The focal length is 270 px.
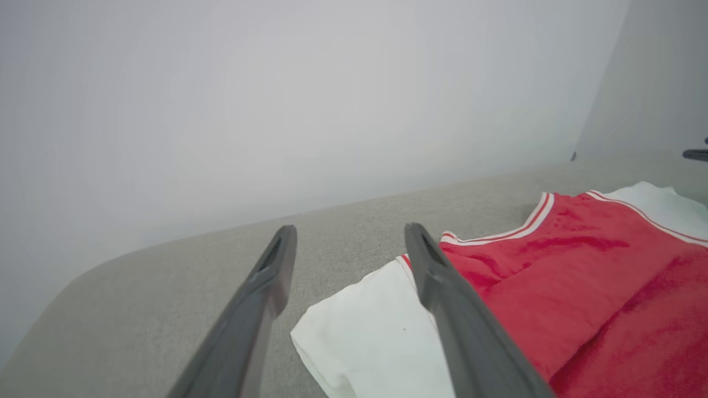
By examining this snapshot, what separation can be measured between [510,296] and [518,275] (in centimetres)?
3.0

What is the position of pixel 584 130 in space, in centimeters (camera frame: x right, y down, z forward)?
(57.1, -15.2, 65.2)

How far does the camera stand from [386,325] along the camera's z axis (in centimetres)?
22.7

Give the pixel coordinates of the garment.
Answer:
[553,287]

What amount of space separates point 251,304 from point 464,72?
1.753ft

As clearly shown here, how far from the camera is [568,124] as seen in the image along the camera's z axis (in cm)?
62.6

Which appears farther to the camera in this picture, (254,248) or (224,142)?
(224,142)

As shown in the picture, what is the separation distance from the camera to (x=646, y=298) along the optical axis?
0.222 meters

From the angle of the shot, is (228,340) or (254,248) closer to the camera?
(228,340)

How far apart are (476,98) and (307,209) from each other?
390 mm

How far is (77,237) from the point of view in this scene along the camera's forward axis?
442 mm

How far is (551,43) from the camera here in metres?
0.509

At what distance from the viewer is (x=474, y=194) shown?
15.22 inches

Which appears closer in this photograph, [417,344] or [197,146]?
[417,344]

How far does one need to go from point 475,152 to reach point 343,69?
0.340m

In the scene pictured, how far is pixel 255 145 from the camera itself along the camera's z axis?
1.475 ft

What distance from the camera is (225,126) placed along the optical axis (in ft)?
1.386

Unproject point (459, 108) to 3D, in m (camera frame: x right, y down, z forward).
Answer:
(0.208, -0.160, 0.524)
